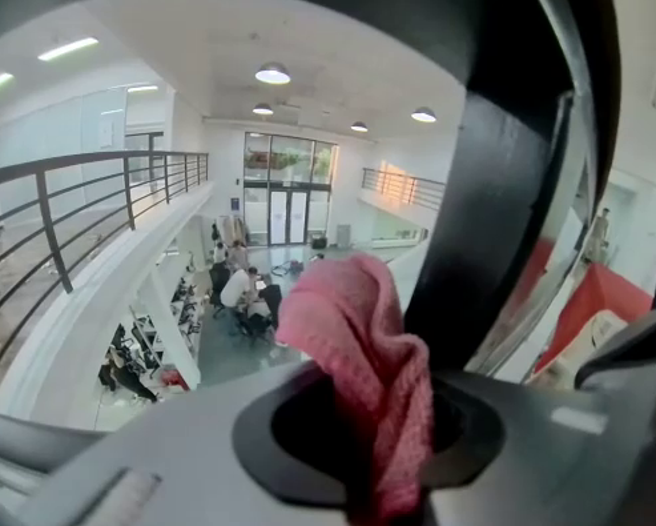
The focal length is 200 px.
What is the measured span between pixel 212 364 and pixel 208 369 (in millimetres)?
134

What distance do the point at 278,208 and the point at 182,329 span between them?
18.770ft

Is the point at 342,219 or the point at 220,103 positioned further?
the point at 342,219

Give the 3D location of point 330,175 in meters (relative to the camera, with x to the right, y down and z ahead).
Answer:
(0.046, -3.637, 7.895)

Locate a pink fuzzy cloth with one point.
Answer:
(362, 364)

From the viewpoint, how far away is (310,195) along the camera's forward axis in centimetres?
801.6

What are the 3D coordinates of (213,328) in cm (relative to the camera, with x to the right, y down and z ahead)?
(-259.0, 145.1, 420.1)

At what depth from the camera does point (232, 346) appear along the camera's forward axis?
12.748 feet

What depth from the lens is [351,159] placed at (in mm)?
7544

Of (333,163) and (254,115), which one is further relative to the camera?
(333,163)

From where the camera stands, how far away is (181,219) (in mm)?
3115

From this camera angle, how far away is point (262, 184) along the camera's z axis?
23.261 ft

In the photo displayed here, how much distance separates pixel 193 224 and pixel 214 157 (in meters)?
2.266

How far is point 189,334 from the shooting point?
3368mm

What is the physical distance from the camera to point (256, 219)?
7.570 meters

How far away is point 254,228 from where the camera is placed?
7718 millimetres

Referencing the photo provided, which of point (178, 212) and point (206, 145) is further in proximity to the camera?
point (206, 145)

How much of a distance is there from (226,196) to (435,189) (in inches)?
264.99
